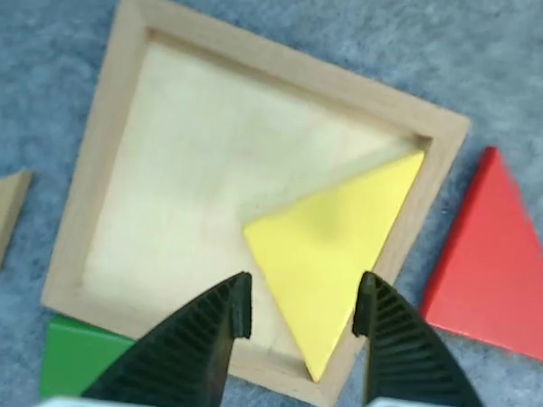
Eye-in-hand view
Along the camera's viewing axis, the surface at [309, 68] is 13.3 centimeters out.
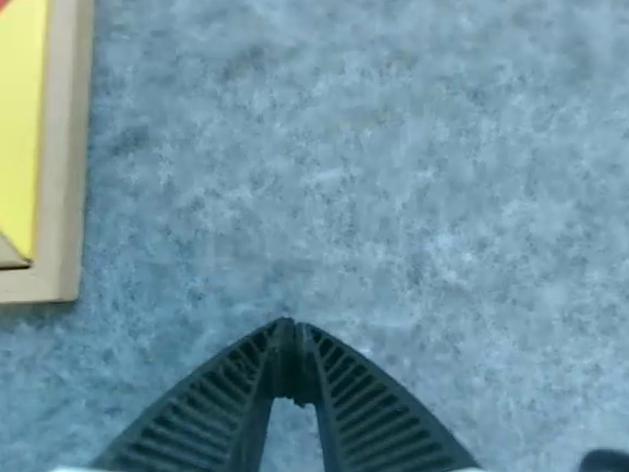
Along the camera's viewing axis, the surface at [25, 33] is 15.5 centimeters out.
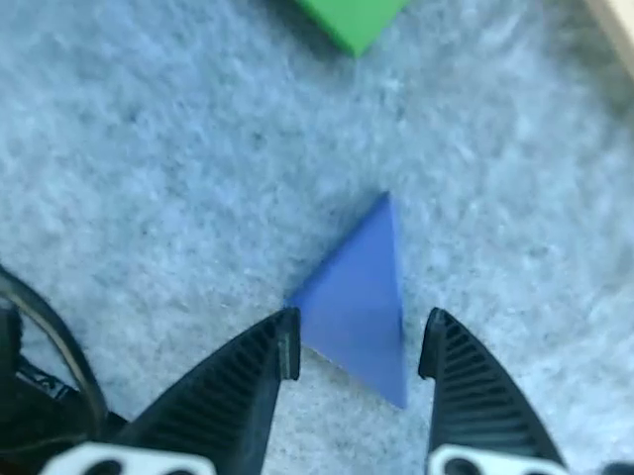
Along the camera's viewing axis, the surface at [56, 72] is 10.3 centimeters out.
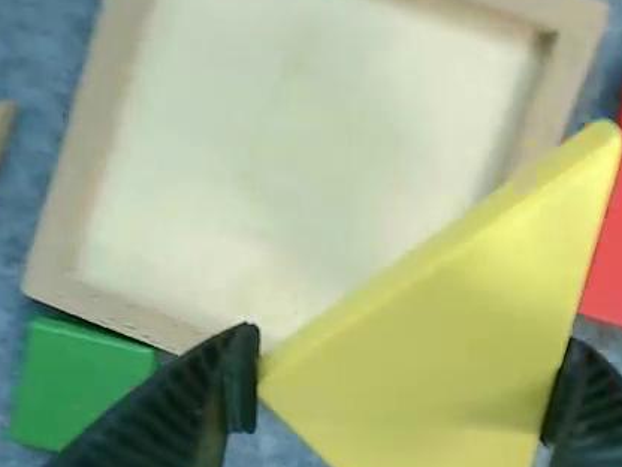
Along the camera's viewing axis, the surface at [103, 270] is 18.7 centimeters out.
